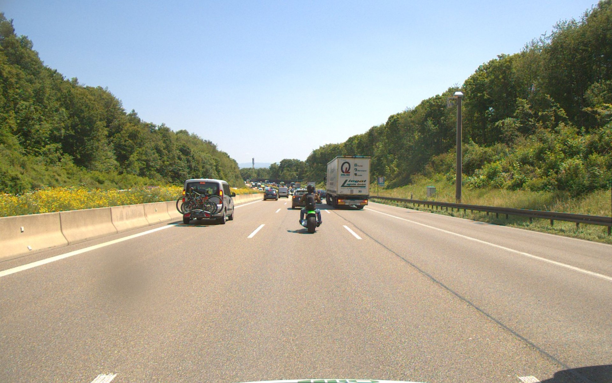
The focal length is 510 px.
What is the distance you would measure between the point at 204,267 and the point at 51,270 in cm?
273

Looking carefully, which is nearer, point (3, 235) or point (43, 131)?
point (3, 235)

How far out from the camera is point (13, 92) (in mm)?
60216

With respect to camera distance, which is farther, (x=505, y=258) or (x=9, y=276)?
(x=505, y=258)

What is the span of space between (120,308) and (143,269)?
3.22 m

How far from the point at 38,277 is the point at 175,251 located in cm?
379

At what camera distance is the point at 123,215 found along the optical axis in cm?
1777

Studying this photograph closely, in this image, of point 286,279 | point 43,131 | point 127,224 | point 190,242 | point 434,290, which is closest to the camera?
point 434,290

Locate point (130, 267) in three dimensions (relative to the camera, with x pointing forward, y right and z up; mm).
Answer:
(9826, -3441, -1441)

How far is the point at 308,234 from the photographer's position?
17287 millimetres

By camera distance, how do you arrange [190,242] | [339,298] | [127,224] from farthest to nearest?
1. [127,224]
2. [190,242]
3. [339,298]

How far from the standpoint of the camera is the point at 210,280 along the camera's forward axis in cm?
856

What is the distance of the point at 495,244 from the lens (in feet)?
48.3

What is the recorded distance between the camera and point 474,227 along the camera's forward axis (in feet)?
72.4

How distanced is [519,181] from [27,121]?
236 ft

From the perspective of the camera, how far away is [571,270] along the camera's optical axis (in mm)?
10014

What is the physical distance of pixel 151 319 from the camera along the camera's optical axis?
6020mm

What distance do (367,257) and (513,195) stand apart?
77.6ft

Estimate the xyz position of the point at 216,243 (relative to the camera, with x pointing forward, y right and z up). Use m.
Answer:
(14.26, -2.61, -1.45)

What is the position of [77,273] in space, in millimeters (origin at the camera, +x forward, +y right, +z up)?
(9174, -4165, -1441)

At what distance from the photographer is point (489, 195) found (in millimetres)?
36207

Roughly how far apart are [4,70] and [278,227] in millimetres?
52944

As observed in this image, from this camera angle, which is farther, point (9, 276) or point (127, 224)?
point (127, 224)
